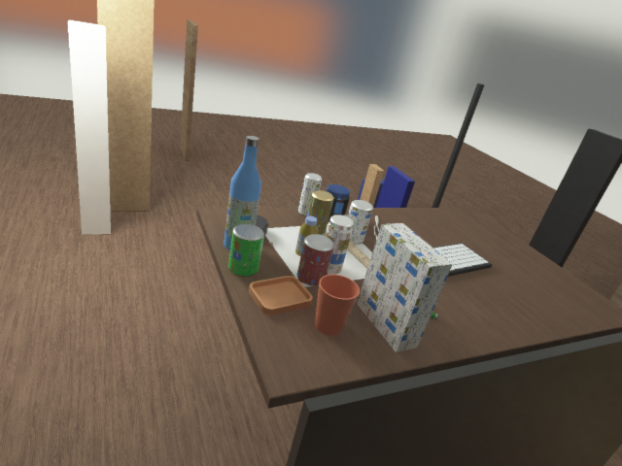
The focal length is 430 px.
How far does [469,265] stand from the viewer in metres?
1.284

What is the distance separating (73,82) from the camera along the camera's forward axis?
2105mm

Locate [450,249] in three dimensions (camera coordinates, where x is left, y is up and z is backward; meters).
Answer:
(-0.439, -0.054, -1.349)

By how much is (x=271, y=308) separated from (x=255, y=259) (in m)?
0.145

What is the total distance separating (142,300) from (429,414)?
1758 millimetres

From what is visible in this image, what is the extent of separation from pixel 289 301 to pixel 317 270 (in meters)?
0.106

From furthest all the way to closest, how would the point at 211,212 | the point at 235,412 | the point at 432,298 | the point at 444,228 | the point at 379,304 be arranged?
the point at 235,412 > the point at 444,228 > the point at 211,212 > the point at 379,304 > the point at 432,298

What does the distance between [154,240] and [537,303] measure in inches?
84.08

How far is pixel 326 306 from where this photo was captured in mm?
877

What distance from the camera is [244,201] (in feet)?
3.474

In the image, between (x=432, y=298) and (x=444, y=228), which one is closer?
(x=432, y=298)

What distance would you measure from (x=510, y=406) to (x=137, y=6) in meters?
2.503

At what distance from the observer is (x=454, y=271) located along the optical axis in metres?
1.240

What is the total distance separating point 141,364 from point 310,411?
4.731ft

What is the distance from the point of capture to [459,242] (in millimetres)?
1456

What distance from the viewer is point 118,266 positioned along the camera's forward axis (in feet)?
7.631

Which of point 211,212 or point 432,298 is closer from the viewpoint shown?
point 432,298

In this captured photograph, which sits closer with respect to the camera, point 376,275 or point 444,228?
point 376,275

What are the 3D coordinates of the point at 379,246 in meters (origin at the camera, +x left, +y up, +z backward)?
(-0.150, -0.029, -0.941)

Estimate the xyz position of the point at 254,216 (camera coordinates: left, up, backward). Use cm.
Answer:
(14.6, 4.1, -110.0)

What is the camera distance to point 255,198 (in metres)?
1.069

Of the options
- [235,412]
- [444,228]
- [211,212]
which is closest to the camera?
[211,212]

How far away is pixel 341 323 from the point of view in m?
0.905
